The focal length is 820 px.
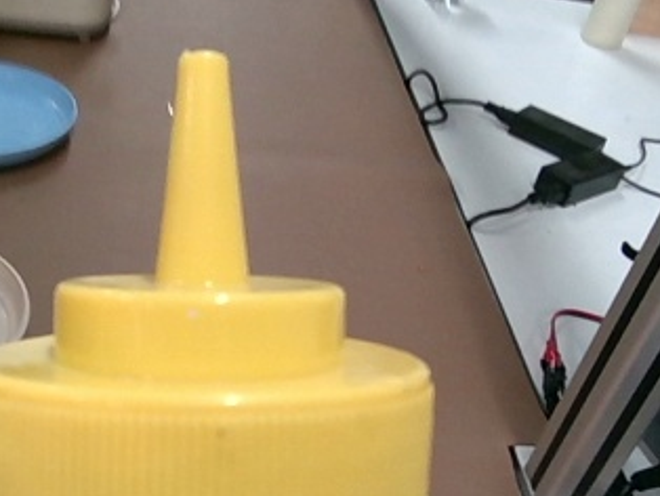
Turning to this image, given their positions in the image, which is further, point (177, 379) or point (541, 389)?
point (541, 389)

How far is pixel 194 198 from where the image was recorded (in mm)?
100

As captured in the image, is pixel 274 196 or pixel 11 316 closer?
pixel 11 316

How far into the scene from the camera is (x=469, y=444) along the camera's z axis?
575mm

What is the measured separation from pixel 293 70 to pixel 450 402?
0.582m

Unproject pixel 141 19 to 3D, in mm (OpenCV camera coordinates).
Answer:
(-252, -301, 1104)

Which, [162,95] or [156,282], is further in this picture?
[162,95]

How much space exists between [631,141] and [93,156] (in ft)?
2.230

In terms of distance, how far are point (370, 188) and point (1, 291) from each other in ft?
1.310

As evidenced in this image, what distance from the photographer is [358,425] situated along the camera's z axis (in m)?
0.087

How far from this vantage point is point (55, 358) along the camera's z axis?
0.299 feet

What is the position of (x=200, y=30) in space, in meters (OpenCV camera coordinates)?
(-0.175, -0.289, 1.114)

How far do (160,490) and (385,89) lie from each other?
1.022 meters

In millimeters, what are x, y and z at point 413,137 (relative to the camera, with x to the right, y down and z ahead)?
(94, -125, 969)

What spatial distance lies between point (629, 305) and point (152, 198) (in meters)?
0.452

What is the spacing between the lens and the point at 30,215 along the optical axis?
696mm

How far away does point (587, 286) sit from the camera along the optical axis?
0.781 metres

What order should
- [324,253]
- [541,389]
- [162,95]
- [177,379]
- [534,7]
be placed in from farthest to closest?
[534,7], [162,95], [324,253], [541,389], [177,379]

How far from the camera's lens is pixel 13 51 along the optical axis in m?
0.953

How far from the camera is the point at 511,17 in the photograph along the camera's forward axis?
1.415 m

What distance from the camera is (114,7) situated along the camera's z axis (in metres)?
1.126

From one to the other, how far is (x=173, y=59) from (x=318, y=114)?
0.201m

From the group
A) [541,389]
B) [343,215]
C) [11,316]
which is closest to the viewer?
[11,316]
